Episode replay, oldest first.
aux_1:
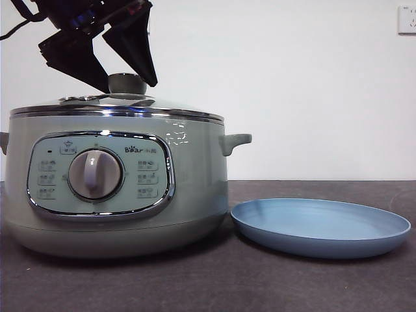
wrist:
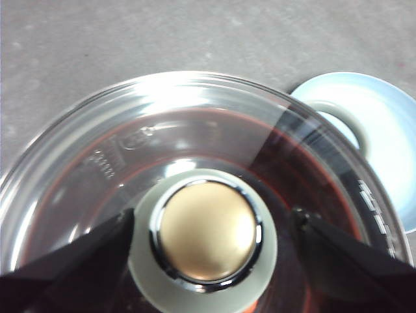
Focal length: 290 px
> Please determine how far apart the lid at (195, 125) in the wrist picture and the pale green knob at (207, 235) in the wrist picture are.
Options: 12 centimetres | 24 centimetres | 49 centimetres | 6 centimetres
12 centimetres
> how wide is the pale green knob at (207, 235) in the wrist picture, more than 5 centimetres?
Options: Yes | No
No
